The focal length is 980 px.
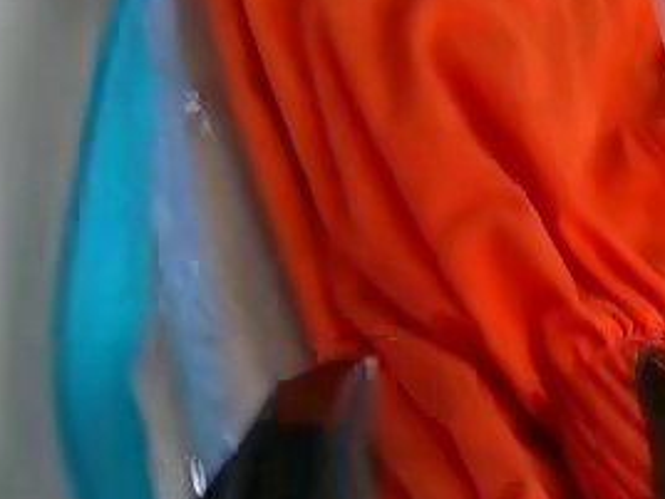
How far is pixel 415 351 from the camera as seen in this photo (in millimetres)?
125

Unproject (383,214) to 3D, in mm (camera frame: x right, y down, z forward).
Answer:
(7, -5, 130)

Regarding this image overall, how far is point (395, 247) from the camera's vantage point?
129mm

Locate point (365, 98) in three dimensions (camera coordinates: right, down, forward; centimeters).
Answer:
(0.5, -2.0, 13.0)

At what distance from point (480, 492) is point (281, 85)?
0.059 m

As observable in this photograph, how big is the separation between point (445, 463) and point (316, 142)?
0.045 m

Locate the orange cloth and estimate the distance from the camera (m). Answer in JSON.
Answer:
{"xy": [487, 199], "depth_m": 0.130}

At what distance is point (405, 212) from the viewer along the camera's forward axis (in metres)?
0.131

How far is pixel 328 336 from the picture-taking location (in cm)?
13.0

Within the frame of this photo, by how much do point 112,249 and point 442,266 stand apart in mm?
41

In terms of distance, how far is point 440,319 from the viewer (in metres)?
0.126

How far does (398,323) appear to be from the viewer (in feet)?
0.422

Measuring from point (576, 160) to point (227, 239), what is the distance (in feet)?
0.170

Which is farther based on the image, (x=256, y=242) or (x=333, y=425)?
(x=256, y=242)

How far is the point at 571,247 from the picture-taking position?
13.5 cm

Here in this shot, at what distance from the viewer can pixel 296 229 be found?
131mm

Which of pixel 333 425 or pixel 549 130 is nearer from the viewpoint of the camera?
pixel 333 425
